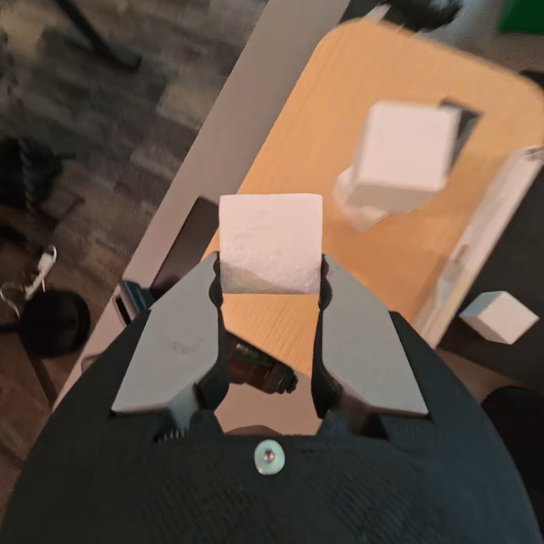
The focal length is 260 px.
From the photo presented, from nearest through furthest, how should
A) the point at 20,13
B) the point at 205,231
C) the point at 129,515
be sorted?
the point at 129,515 → the point at 205,231 → the point at 20,13

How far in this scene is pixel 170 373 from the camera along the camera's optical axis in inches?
2.72

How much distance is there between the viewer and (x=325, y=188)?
0.260m

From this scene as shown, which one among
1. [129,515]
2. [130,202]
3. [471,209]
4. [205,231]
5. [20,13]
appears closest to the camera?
[129,515]

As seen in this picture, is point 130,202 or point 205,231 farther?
point 130,202

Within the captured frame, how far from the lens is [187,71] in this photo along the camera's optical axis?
1.443 meters

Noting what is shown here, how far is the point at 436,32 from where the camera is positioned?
0.441 meters

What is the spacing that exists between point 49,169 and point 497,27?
1.951 m

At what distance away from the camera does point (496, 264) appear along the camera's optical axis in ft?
1.243

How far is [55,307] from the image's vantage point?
4.477ft

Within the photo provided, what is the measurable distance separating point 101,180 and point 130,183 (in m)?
0.196

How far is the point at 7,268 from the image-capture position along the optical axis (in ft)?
5.042

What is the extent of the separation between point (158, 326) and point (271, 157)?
0.232 metres

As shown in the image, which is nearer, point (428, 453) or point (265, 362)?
point (428, 453)

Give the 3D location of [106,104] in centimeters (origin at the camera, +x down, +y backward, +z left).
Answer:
(-97.9, -151.9, 97.0)

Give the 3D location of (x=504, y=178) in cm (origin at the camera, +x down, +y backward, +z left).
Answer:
(-8.2, -23.0, -20.5)

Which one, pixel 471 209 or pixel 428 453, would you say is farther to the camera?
pixel 471 209

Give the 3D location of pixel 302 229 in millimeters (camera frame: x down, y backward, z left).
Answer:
(-20, -121, -14)

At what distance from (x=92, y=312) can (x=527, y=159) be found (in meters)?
1.726

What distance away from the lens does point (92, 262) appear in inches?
56.59

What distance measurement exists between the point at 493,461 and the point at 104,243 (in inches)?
67.37

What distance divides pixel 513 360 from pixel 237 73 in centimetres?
66.7

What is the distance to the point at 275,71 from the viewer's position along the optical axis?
488mm
